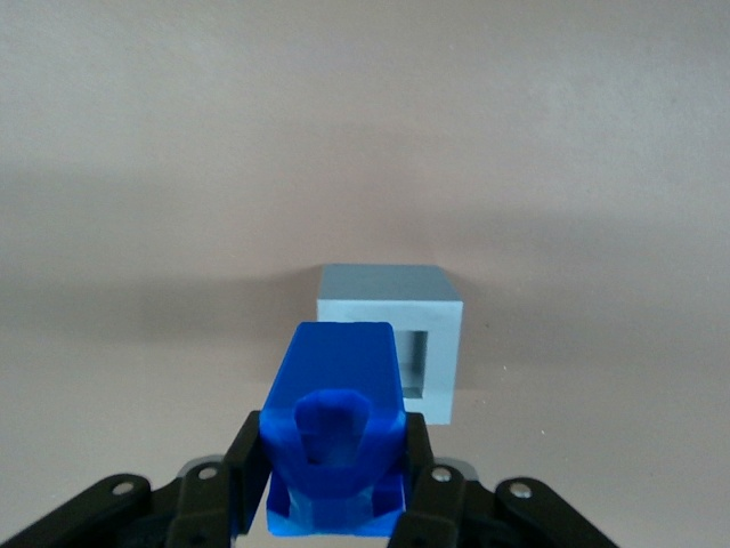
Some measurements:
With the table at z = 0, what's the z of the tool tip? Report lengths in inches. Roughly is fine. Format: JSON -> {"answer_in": 8}
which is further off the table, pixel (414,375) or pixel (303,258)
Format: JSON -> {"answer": "pixel (414,375)"}
